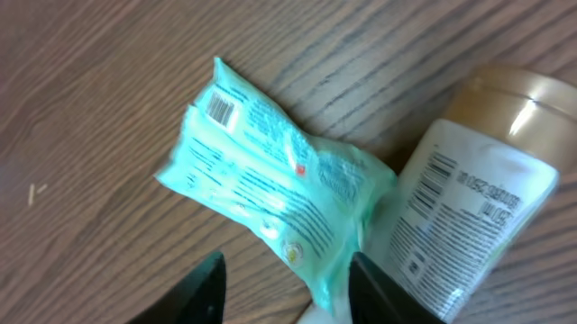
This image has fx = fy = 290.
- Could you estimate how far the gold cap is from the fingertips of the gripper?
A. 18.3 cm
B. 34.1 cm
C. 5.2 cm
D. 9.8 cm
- D. 9.8 cm
